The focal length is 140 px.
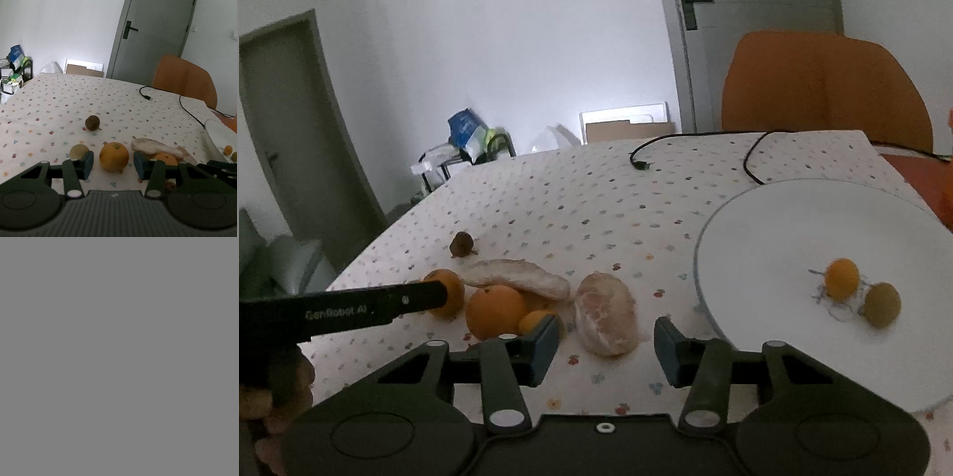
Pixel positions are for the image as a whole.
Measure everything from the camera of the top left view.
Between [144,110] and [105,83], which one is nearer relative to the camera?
[144,110]

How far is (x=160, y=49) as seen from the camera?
1.45 m

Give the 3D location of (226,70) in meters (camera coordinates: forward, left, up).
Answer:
(0.827, -0.913, 0.414)

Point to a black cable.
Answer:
(193, 116)

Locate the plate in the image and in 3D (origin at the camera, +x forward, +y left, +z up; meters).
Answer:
[225,135], at (0.303, -0.312, -0.046)

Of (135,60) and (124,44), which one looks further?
(135,60)

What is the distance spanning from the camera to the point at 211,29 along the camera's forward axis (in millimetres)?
918

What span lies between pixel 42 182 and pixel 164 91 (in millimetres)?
507

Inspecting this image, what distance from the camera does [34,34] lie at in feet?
3.87

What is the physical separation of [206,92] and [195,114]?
0.44m

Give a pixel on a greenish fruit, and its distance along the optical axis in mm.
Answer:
(79, 152), 156 mm

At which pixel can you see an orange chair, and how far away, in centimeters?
(185, 78), 69.9 centimeters

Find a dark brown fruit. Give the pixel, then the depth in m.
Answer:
(92,122), 0.219 m

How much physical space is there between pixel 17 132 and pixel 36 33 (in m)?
1.67

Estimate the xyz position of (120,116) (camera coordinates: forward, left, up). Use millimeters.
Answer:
(282, -5, 4)

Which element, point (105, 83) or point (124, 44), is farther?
point (124, 44)

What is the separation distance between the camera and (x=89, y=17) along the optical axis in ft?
3.91

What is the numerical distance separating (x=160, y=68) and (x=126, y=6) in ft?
3.69

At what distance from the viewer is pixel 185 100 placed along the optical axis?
0.48 m

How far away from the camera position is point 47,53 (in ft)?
4.41

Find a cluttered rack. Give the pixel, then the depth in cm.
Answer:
(12, 73), 119.1 cm

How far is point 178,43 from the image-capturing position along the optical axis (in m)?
1.41

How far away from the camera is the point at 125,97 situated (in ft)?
1.20
